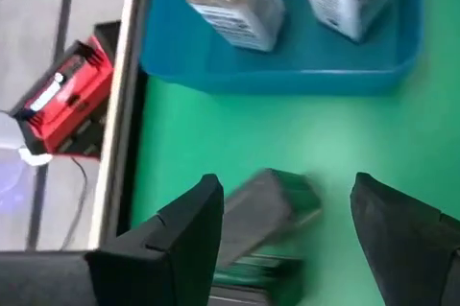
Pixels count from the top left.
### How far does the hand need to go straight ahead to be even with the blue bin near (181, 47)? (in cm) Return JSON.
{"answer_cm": 18.1}

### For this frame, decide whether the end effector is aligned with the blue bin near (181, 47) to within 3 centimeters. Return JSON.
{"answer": false}

